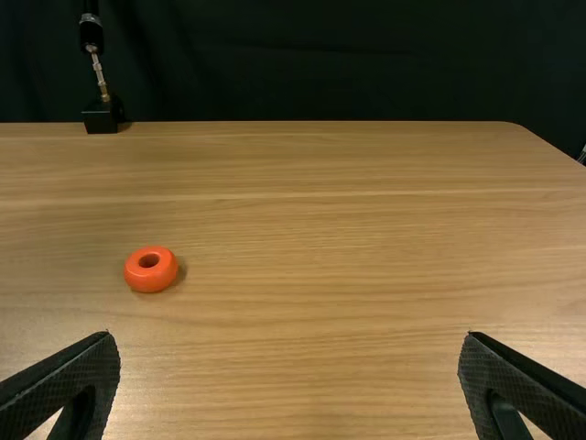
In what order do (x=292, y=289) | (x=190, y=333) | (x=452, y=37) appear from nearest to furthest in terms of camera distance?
(x=190, y=333), (x=292, y=289), (x=452, y=37)

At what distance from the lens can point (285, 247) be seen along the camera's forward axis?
1.137ft

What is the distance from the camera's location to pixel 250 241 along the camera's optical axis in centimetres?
35.2

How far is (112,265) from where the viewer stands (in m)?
0.320

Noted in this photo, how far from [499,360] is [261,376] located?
0.190 meters

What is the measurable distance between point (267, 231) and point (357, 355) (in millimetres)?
156

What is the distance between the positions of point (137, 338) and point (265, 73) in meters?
0.547

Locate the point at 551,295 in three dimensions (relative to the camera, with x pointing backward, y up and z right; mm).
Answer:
(-305, -64, 229)

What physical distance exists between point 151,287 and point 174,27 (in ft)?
1.714

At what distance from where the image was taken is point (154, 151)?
50.0 cm

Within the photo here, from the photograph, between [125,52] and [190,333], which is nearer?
[190,333]

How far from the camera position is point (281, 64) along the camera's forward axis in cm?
65.4

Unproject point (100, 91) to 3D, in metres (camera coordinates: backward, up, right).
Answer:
(-0.566, 0.209, -0.300)

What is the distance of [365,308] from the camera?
0.947 feet

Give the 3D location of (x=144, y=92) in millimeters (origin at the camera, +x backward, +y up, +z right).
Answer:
(-680, 249, -275)

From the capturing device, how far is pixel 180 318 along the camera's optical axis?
0.275 m

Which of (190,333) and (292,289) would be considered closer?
(190,333)

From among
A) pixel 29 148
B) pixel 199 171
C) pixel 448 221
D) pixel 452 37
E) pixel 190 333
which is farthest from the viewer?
pixel 452 37

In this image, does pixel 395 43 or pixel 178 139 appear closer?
pixel 178 139

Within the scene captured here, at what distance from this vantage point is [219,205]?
39.9 centimetres

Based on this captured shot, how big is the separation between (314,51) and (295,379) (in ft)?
1.904

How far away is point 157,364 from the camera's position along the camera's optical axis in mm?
244

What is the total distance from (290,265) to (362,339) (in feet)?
0.309
